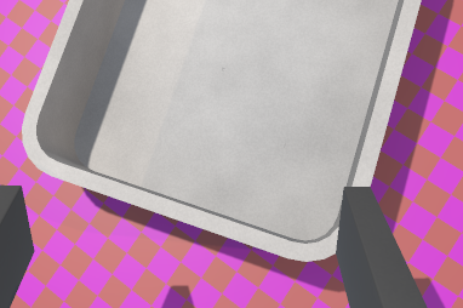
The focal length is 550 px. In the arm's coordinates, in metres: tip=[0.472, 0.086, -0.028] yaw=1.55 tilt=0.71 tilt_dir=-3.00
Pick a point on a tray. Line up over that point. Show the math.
Tray: at (235, 47)
Going straight down, the gripper lands at: (211, 221)
Error right in the picture ~ 0.005 m
Error up in the picture ~ 0.069 m
Picture right, in the arm's axes = (cos(yaw), sin(yaw)) = (cos(1.55), sin(1.55)) = (0.021, 1.000)
Picture up, in the arm's axes = (-sin(yaw), cos(yaw)) = (-1.000, 0.021)
Move = error right * picture right + error up * picture up = 0.005 * (0.021, 1.000) + 0.069 * (-1.000, 0.021) = (-0.069, 0.006) m
Target = tip + move = (0.472, 0.086) + (-0.069, 0.006) = (0.403, 0.092) m
Distance to move = sqrt((-0.069)**2 + 0.006**2) = 0.069 m
Lined up to begin with (within 0.02 m)? 0.069 >= 0.02, so no
